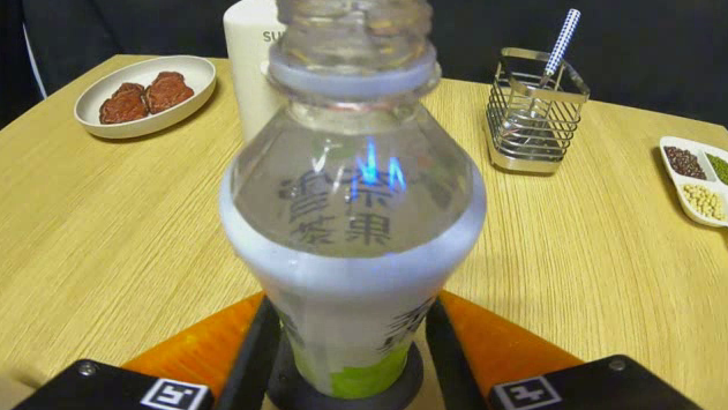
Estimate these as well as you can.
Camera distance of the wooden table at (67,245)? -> ~9.0 in.
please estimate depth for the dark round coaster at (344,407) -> ~6.3 in.
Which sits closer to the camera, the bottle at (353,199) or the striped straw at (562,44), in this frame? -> The bottle.
